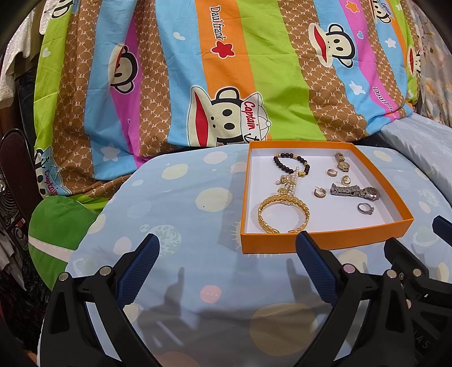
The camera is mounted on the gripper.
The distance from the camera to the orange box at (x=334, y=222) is 169mm.
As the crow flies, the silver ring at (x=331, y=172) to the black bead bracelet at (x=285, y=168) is 81mm.
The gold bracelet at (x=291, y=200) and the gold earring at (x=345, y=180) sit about 112mm from each other.
